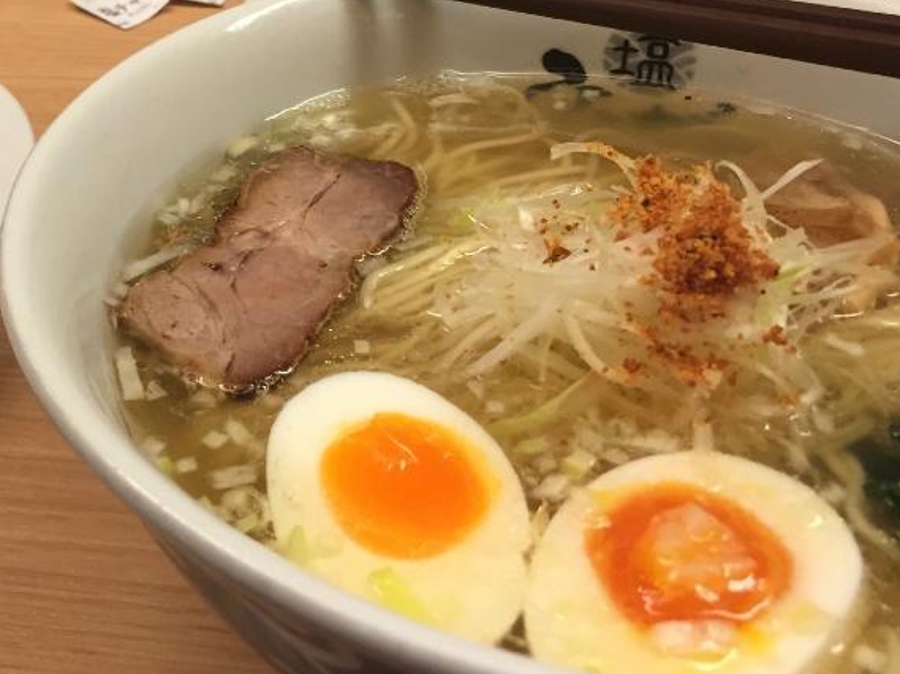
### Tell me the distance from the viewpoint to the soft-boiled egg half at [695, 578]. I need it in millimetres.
298 mm

